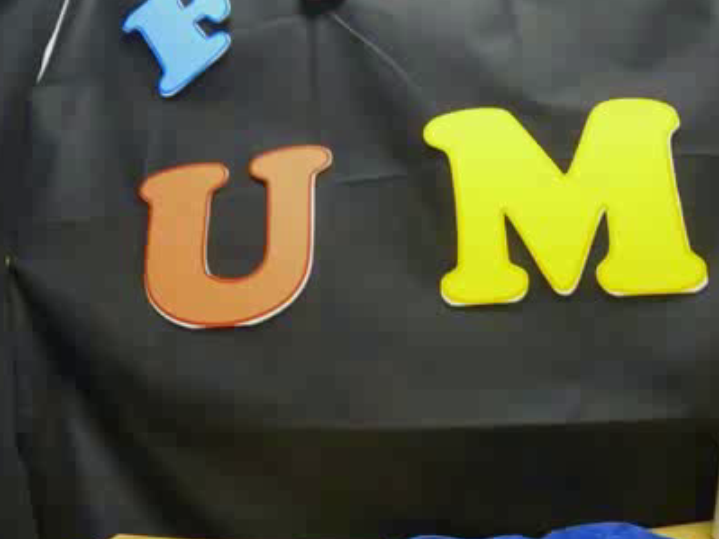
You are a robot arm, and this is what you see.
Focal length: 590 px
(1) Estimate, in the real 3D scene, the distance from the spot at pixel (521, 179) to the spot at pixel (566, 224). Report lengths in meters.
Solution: 0.087 meters.
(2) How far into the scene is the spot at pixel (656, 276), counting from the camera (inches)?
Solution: 25.6 inches.
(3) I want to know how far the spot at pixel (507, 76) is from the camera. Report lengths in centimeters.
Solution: 76.2 centimeters.
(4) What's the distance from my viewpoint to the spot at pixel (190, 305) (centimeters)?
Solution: 76.6 centimeters.
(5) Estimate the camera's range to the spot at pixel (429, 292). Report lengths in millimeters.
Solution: 704 millimeters.
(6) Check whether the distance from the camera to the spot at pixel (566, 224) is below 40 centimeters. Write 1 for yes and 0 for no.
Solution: 0
